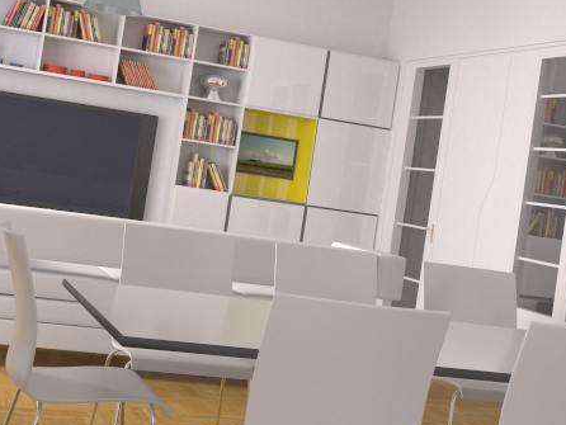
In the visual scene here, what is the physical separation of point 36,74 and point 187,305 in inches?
251

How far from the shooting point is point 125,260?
4.59 metres

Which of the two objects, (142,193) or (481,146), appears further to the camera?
(142,193)

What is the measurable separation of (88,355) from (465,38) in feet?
14.9

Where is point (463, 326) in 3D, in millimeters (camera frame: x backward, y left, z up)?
(-4529, -722, -454)

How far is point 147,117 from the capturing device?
10.2 metres

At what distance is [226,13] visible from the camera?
1054cm

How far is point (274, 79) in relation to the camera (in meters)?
10.3

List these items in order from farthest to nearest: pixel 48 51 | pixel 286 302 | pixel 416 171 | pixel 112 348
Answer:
pixel 416 171 > pixel 48 51 > pixel 112 348 > pixel 286 302

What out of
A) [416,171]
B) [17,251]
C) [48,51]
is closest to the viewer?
[17,251]

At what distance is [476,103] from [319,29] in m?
2.24

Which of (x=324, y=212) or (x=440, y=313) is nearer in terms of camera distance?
(x=440, y=313)

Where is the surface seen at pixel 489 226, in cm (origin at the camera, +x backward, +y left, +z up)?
(-875, -160, -11)

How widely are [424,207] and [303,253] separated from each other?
19.6ft

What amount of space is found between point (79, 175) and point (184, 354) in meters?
5.93

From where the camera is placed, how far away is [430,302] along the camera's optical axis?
5036 mm

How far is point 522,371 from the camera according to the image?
297 cm

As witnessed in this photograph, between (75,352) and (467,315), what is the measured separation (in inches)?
106

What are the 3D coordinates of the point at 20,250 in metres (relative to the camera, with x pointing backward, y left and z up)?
(-3.31, 0.77, -0.11)

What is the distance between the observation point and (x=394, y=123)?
10.7 metres

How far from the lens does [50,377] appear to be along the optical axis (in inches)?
144

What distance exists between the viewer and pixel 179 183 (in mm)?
10429

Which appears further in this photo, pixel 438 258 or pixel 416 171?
pixel 416 171
